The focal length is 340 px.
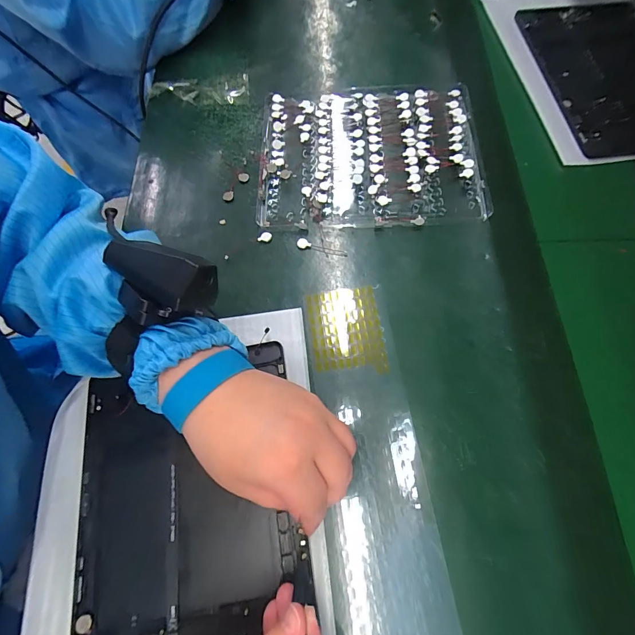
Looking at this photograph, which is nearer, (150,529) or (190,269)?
(190,269)

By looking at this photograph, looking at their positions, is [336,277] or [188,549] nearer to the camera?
[188,549]

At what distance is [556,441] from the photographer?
24.1 cm

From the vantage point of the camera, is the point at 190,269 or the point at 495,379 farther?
the point at 495,379

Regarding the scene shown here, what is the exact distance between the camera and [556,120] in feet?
1.067

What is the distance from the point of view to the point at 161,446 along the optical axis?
26.9 centimetres

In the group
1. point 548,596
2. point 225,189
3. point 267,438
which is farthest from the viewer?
point 225,189

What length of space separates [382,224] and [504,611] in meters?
0.297

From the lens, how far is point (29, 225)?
237 mm

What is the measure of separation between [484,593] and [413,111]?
0.408 metres

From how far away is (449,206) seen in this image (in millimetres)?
306

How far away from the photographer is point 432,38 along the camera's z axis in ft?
1.265

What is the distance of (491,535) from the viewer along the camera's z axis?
233mm

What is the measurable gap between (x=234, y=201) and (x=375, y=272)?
16.0 centimetres

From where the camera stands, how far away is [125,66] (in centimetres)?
40.8

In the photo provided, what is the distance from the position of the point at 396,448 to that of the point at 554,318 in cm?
16.4

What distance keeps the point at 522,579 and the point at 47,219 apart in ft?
1.310

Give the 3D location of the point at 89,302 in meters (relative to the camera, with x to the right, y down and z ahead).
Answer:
(-0.143, -0.010, 0.222)

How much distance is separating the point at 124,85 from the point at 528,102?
0.582m

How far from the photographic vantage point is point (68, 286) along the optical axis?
0.219 metres

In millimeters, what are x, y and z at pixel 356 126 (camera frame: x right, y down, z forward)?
(41, -196, 344)

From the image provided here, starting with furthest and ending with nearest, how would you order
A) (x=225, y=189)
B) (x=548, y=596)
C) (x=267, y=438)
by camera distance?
(x=225, y=189) > (x=548, y=596) > (x=267, y=438)

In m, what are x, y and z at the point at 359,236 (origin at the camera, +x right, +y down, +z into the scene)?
(0.040, -0.077, 0.319)
